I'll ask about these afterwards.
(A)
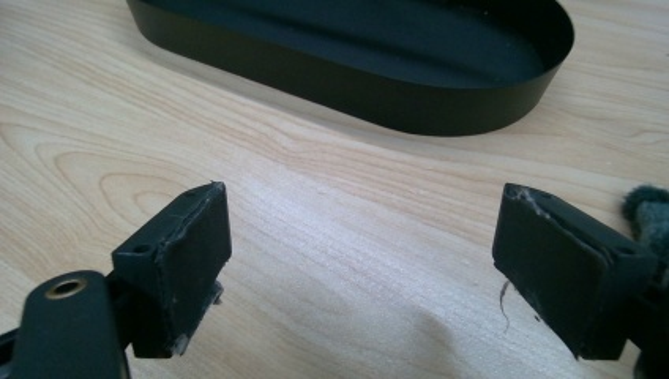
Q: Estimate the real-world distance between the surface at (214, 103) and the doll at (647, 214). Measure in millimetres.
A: 205 millimeters.
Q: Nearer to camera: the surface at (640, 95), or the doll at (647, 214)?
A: The doll at (647, 214).
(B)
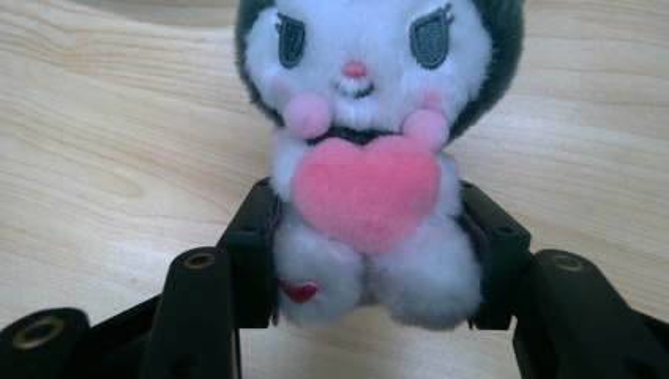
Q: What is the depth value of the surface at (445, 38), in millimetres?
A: 67 millimeters.
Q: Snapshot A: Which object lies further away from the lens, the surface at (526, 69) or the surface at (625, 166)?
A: The surface at (526, 69).
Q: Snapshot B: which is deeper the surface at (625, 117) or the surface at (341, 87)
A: The surface at (625, 117).
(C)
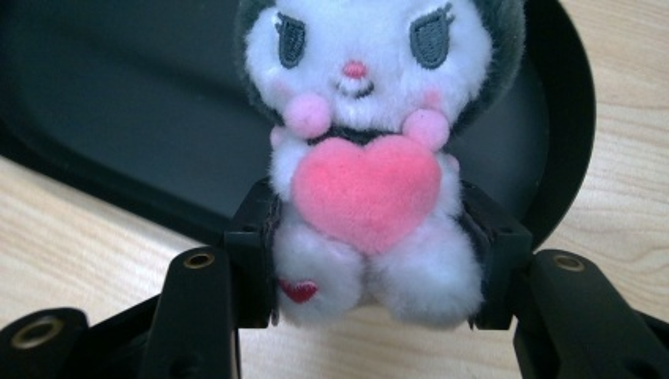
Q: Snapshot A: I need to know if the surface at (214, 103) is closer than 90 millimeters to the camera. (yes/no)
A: No.
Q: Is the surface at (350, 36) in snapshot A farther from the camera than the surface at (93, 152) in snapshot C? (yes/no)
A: Yes.
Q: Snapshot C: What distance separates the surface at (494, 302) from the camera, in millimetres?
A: 76 millimeters.
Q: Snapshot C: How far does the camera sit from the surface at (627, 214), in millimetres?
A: 148 millimeters.
